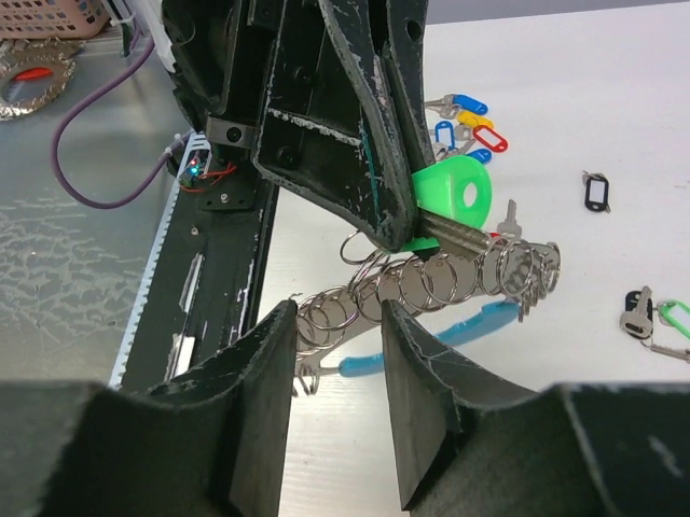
Q: farther from camera: the spot at pixel <302, 501> than the spot at pixel <660, 144>?
A: Nope
Q: The spot at pixel <359, 471> farther than the spot at pixel <243, 126> by?
A: The gap is 7.0 inches.
Q: is the spot at pixel <512, 434> nearer to camera compared to the spot at pixel <454, 179>
A: Yep
Q: Could you estimate how far the spot at pixel <344, 435> is from the camera?
A: About 14.3 inches.
